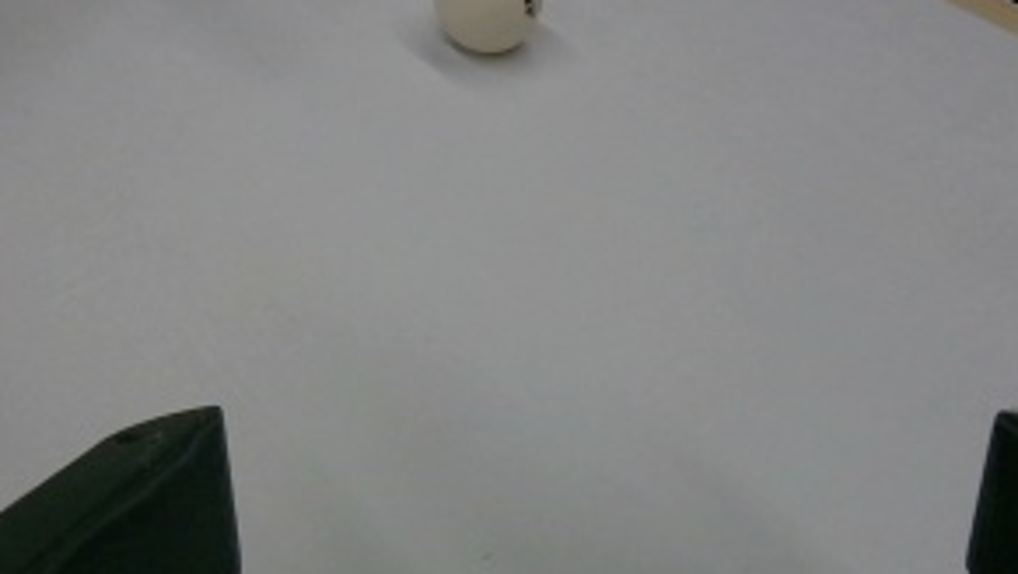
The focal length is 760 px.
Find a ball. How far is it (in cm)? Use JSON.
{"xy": [488, 5], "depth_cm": 26.1}
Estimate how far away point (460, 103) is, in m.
0.263
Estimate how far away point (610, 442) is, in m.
0.188
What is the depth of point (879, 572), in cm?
17.7
